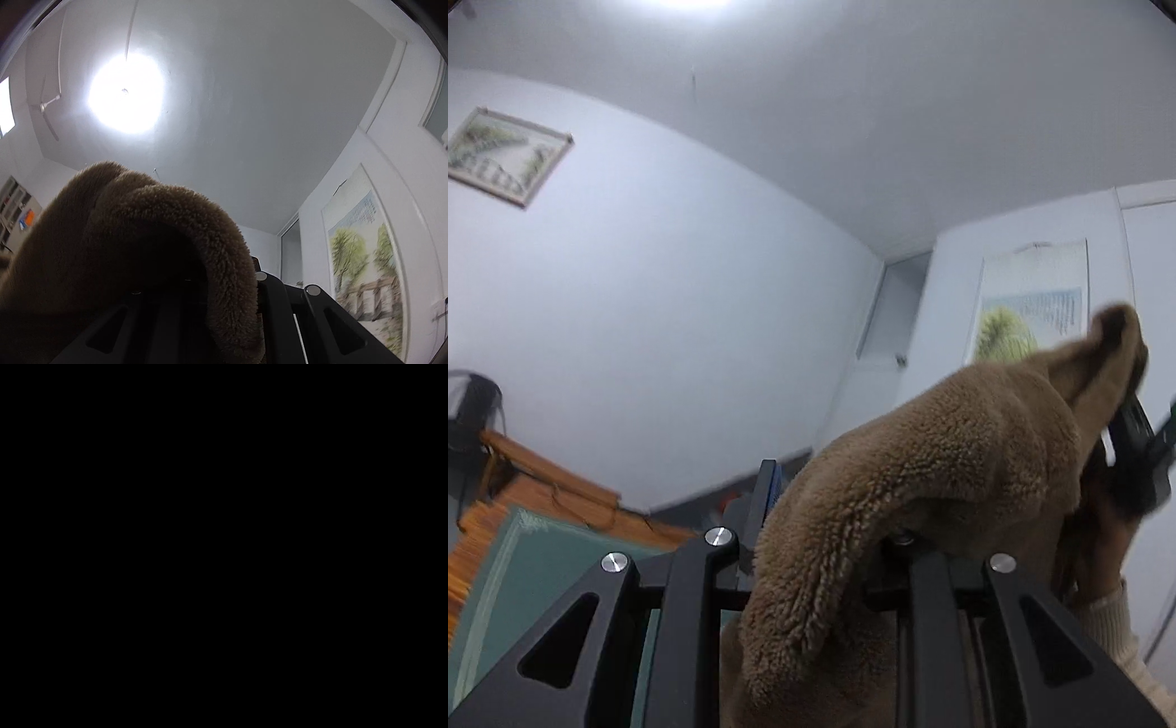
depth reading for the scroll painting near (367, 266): 0.94 m
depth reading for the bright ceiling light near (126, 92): 1.42 m
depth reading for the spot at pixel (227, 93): 1.42 m
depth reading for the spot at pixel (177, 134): 1.82 m
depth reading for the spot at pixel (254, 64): 1.17 m
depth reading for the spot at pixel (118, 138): 1.92 m
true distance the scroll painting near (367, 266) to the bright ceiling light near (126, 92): 2.84 m
